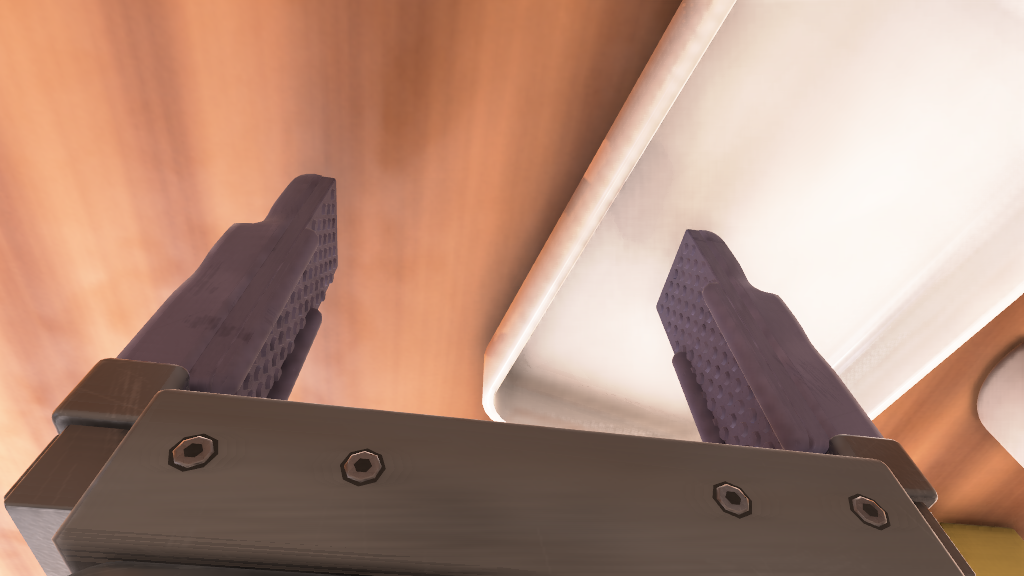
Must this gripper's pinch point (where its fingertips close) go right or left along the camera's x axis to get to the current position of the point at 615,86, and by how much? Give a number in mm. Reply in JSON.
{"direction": "right", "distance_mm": 30}

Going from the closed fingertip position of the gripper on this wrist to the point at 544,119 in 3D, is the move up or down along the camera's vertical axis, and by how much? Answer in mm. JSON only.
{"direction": "up", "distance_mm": 37}

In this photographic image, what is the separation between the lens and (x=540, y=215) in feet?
0.568

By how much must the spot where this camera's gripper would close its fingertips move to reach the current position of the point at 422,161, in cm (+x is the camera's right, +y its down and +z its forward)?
(-2.6, -2.7, 0.9)

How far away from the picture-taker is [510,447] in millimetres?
65

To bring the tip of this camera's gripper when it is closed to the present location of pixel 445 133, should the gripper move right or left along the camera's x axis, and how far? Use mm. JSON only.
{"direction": "left", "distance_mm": 19}

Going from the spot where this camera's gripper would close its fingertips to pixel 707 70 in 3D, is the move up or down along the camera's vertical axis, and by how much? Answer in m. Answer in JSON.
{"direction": "up", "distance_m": 0.047}

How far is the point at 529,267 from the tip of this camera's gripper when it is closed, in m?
0.032

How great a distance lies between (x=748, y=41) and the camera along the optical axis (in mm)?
141

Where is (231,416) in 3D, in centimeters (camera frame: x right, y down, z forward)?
(-3.2, 1.5, 6.2)

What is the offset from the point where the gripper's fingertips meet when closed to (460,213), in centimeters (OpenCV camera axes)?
(-1.6, -1.2, 1.9)

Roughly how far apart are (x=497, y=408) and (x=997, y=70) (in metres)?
0.174

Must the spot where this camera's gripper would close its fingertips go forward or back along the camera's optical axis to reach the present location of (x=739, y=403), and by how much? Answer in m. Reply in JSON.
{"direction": "back", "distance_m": 0.042}

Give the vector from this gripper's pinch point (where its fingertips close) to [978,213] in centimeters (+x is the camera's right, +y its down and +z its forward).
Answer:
(14.8, -1.2, 1.7)

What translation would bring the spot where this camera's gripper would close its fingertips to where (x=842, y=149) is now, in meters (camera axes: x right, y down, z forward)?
(0.098, -0.029, 0.005)

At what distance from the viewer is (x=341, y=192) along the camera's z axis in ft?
0.550

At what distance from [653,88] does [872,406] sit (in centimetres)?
13.9

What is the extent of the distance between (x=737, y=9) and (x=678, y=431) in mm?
155

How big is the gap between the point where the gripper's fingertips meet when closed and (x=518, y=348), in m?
0.034

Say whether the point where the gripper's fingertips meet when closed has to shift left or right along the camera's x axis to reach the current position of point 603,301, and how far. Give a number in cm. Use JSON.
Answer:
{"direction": "right", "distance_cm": 3.3}
